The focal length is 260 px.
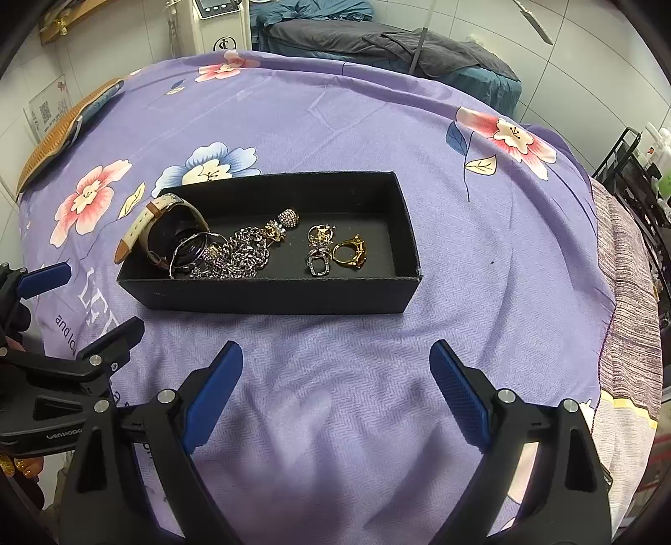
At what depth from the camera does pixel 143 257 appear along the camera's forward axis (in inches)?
6.22

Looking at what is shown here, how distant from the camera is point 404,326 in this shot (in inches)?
6.12

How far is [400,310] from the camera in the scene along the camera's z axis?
6.20 inches

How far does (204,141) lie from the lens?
283 millimetres

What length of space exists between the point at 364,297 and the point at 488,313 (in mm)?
91

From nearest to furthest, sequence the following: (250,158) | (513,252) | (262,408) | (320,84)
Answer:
(262,408), (513,252), (250,158), (320,84)

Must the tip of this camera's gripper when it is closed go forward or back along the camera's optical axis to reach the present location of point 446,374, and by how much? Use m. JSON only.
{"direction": "back", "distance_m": 0.038}

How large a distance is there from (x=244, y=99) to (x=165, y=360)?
405 millimetres

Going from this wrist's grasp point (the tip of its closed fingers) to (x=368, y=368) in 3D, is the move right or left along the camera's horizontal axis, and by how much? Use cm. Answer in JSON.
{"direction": "right", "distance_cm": 1.9}

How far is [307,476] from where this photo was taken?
0.107 m

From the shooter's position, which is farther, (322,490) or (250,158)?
(250,158)

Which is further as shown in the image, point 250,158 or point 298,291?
point 250,158

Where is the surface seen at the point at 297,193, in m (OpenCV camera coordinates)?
(-0.029, -0.060, 0.191)

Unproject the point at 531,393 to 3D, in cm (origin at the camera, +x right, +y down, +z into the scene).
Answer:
(13.4, 8.3, 12.2)

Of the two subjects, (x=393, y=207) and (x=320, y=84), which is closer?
(x=393, y=207)

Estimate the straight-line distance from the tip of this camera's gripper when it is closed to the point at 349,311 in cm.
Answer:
3.1

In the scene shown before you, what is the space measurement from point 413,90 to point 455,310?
38.3 cm

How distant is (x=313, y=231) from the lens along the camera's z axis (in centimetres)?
20.0

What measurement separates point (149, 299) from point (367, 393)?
0.520 feet

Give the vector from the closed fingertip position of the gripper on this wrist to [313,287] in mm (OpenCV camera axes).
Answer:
(-12, -28, 5)

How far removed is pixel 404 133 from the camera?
28.1cm

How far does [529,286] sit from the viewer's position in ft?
0.537

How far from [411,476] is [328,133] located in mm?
337

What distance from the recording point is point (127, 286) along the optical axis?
133 mm

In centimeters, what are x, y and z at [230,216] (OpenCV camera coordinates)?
(-8.9, -4.7, 20.6)

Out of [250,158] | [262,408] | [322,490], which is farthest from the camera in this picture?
[250,158]

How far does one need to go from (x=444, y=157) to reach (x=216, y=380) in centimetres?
29.5
